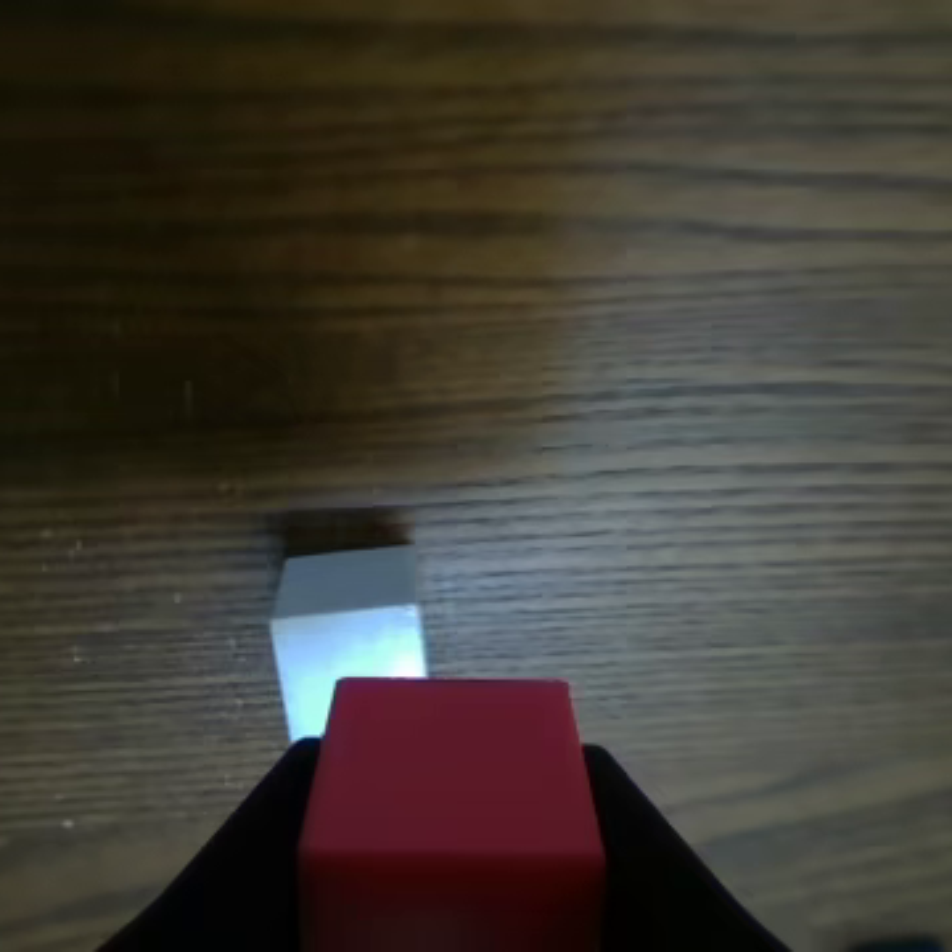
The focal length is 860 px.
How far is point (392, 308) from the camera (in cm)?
15.8
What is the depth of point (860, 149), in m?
0.155
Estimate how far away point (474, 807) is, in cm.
7.7
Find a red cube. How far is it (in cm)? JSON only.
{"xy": [448, 844], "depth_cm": 7.3}
